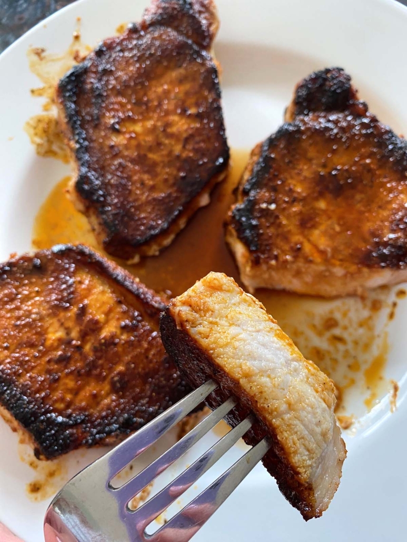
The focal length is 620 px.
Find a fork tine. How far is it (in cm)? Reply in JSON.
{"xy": [188, 476], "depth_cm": 14.0}
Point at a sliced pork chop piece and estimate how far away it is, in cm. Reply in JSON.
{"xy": [260, 385], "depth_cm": 14.4}
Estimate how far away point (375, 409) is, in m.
0.208
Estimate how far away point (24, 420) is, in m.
0.184
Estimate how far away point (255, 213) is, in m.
0.216
